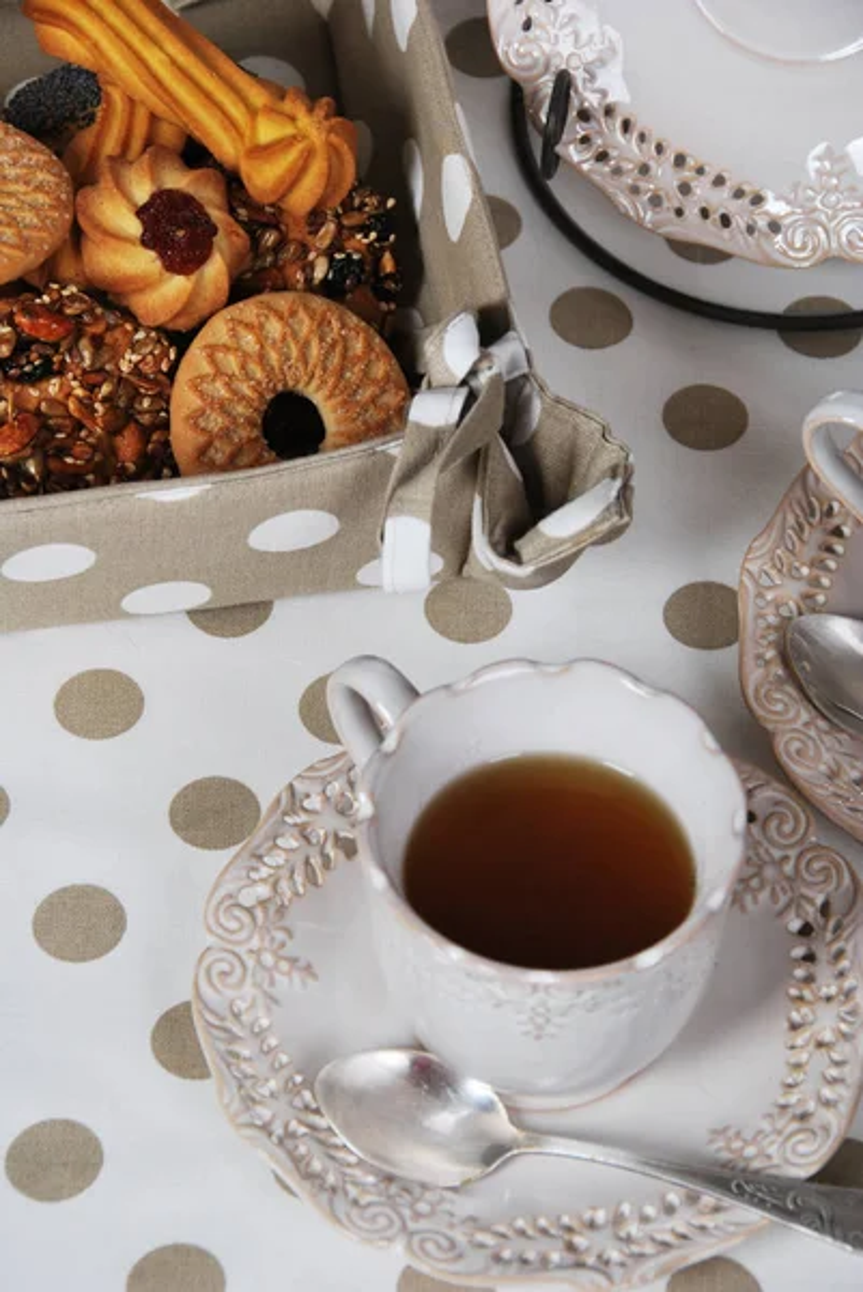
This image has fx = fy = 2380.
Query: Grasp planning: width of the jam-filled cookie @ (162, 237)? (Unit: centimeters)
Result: About 4.8 centimeters.
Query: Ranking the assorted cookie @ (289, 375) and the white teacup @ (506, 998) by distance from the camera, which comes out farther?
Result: The assorted cookie.
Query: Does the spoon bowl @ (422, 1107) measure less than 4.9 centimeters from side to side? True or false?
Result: True
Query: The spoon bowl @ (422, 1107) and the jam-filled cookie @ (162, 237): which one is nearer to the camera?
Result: Looks like the spoon bowl.
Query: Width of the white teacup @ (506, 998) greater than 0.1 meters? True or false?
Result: False
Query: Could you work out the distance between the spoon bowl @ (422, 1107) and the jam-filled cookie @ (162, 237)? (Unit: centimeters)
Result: approx 23.5 centimeters
